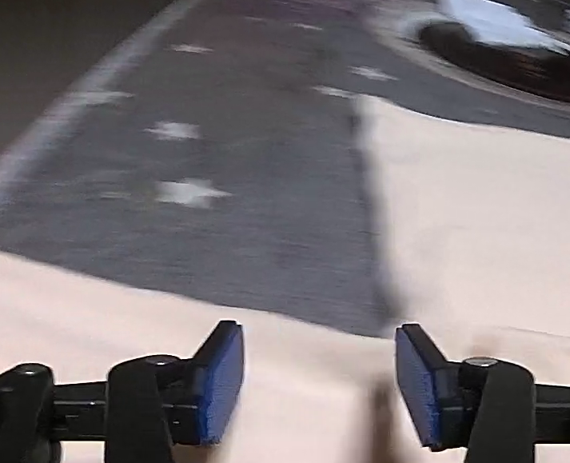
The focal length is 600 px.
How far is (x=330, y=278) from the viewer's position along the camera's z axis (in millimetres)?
243

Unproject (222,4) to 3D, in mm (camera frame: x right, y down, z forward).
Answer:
(-65, -229, 570)

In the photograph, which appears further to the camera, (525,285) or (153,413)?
(525,285)

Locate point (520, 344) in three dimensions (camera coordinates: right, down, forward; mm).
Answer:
(88, 43, 208)

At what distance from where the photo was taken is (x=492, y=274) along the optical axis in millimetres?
246

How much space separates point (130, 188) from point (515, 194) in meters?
0.201

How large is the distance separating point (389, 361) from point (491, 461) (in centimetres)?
12.6

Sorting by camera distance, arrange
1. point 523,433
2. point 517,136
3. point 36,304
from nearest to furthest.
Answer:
point 523,433, point 36,304, point 517,136

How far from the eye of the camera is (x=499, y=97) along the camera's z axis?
1.466ft

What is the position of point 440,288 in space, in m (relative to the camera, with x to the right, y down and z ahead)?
(0.062, 0.023, 0.233)

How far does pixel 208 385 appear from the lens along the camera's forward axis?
10.4 centimetres

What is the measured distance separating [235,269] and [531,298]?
0.125 metres

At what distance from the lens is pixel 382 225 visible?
272 millimetres

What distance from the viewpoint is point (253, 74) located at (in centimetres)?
41.4

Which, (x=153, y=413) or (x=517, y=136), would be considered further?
(x=517, y=136)

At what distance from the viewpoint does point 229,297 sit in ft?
0.743

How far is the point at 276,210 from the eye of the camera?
278 mm

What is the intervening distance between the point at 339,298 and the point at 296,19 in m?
0.390

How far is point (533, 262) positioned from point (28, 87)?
2000mm

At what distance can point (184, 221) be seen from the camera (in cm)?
26.2

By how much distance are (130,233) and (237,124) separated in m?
0.122

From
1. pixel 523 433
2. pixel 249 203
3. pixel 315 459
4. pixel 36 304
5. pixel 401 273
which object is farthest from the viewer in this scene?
pixel 249 203
